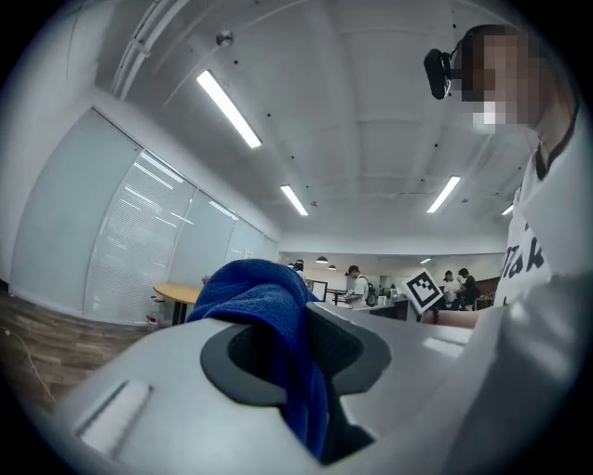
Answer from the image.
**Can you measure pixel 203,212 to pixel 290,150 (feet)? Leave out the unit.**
6.9

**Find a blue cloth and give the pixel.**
271,322

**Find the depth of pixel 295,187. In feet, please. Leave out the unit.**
11.7

